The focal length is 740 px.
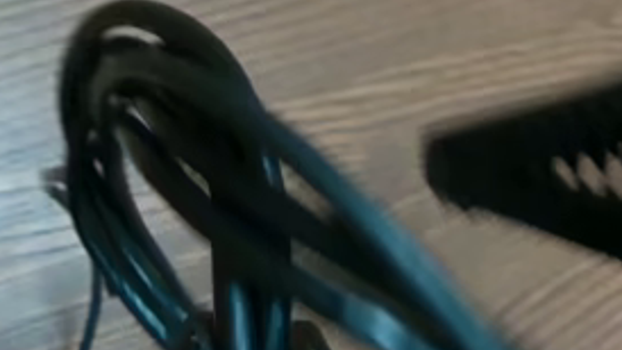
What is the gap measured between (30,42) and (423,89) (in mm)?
252

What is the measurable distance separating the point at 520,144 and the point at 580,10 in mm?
512

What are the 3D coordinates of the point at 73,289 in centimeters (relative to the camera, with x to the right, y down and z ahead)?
(-11.5, 5.5, 35.7)

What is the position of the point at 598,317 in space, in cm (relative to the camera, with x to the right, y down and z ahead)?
(19.4, 9.4, 52.4)

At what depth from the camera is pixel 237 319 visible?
8.2 cm

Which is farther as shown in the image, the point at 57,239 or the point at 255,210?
the point at 57,239

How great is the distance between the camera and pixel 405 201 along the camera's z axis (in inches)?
18.33

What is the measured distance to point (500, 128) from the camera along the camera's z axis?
130 millimetres

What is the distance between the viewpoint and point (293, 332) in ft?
0.290

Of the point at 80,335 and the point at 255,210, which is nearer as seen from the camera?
the point at 255,210

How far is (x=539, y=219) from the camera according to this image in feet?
0.462

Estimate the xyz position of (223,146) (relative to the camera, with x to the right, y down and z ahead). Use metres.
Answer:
(-0.011, -0.004, 0.089)

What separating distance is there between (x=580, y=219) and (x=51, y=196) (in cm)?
28.3

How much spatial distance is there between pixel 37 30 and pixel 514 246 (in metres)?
0.327

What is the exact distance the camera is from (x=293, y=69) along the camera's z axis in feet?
1.463

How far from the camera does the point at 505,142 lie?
131mm

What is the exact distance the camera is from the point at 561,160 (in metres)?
0.131

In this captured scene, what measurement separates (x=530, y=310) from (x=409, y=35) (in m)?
0.195

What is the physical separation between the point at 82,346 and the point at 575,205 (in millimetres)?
276

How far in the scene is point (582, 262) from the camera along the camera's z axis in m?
0.527
